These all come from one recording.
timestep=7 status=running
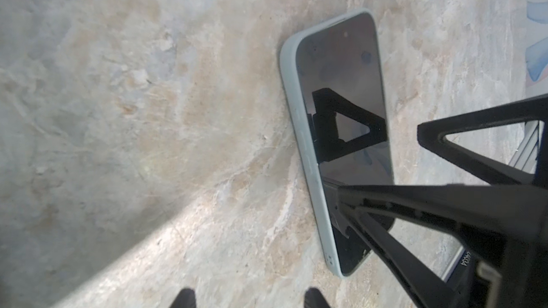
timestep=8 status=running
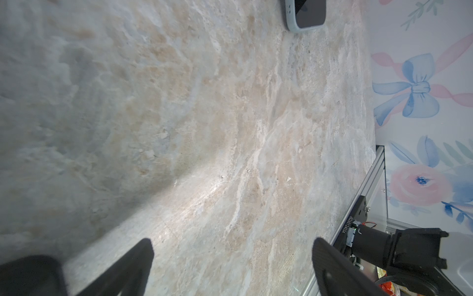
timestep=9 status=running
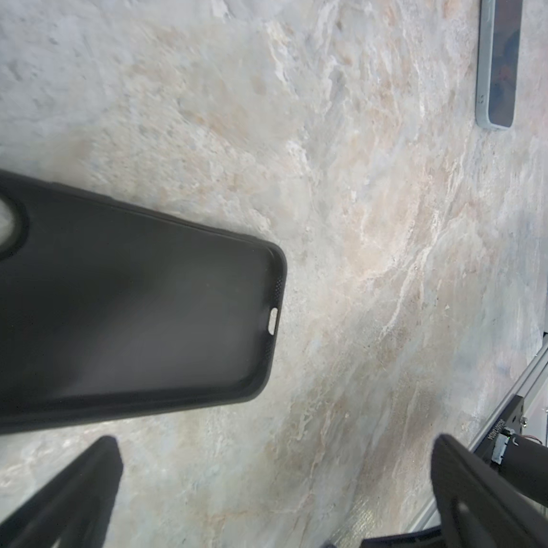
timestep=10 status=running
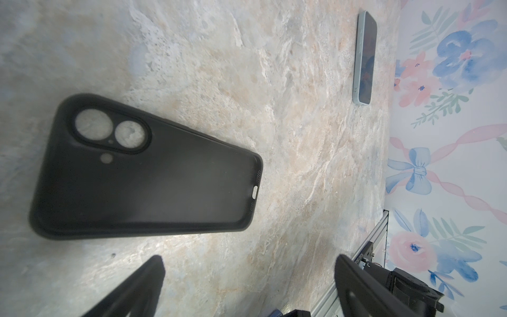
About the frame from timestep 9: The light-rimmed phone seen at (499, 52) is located 37.6 centimetres from the end effector's fingertips.
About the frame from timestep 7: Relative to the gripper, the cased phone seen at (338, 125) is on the right.
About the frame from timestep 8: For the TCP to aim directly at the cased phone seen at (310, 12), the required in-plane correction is 10.1 centimetres right and 14.0 centimetres up.
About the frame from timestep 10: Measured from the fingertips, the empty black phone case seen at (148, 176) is 8.5 centimetres away.
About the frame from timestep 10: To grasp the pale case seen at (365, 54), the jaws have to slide right.
